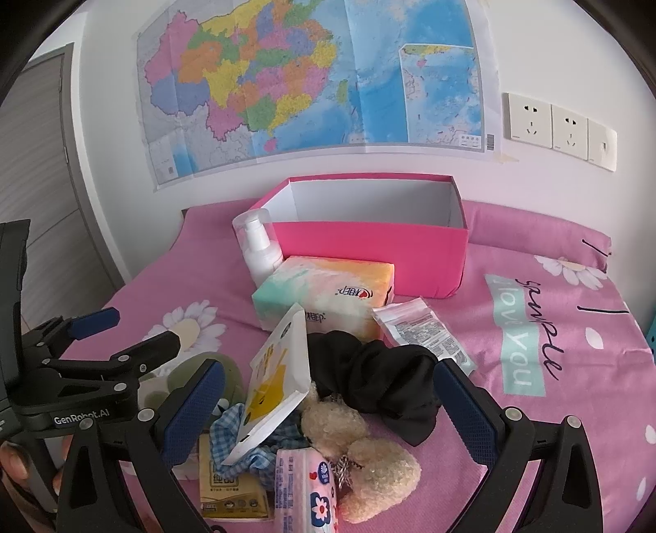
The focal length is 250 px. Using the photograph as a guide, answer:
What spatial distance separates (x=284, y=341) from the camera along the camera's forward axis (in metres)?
0.184

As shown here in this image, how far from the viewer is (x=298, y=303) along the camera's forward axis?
0.228 meters

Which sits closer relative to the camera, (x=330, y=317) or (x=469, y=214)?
(x=330, y=317)

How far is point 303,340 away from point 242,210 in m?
0.474

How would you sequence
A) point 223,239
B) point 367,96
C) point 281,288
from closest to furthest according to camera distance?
point 281,288
point 367,96
point 223,239

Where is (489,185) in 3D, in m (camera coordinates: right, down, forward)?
(0.278, -0.180, 0.349)

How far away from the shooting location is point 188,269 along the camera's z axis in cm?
43.1

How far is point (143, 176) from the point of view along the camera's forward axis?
0.653 meters

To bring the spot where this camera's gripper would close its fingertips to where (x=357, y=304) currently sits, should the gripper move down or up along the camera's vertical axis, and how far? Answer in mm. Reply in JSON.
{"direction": "up", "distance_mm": 23}

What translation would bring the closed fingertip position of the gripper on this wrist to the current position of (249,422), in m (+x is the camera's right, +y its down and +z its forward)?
(-0.050, 0.046, 0.006)

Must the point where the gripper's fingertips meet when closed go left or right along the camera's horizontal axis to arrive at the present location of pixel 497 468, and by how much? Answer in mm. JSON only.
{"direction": "right", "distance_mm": 41}

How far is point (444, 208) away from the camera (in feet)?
1.199

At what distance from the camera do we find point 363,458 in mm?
116

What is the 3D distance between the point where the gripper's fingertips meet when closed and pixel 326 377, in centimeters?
4.4

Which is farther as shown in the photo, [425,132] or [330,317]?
[425,132]

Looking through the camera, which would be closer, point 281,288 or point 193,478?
point 193,478

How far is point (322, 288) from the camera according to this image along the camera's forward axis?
0.767 ft

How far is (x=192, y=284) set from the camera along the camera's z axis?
15.07 inches

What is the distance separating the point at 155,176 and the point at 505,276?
95.9 centimetres

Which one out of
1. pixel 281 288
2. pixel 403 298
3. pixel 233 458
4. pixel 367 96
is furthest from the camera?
pixel 367 96

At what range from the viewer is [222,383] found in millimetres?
100

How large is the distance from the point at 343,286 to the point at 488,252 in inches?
10.29

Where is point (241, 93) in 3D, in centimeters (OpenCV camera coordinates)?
(-18.6, -41.3, 39.4)

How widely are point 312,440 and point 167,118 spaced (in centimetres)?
80.2

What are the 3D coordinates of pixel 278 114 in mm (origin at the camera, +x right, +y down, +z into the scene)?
(-101, -344, 406)

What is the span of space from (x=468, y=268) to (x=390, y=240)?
0.147 m

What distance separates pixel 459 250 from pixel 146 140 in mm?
908
